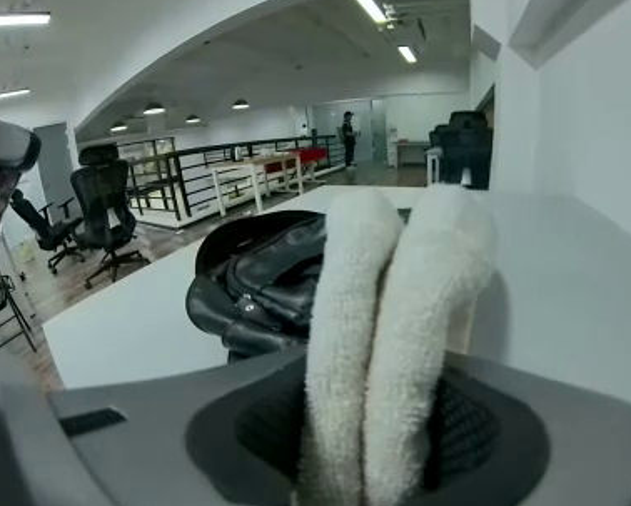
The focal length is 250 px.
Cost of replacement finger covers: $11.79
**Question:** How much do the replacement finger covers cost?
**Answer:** $11.79

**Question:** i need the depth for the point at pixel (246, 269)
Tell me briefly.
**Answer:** Its depth is about 0.29 m.

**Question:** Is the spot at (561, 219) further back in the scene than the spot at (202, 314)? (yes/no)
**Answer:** yes

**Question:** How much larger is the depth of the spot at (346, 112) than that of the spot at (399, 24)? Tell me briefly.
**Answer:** 2.27 m.

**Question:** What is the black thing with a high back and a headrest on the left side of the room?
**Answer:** It is an office chair.

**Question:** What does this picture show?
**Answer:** It shows a view past two fuzzy white gripper fingers toward a black leather-like item on a white table, in a large office-like room.

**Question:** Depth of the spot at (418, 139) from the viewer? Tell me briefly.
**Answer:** That's 4.97 m.

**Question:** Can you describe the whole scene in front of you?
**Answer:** Two white, fuzzy-covered fingers reach up from a grey base over a white table with a shiny black leather-like item on it. Behind it is a spacious white room with black office chairs, a dark railing and long tables. A person in dark clothes stands in the background under ceiling lights.

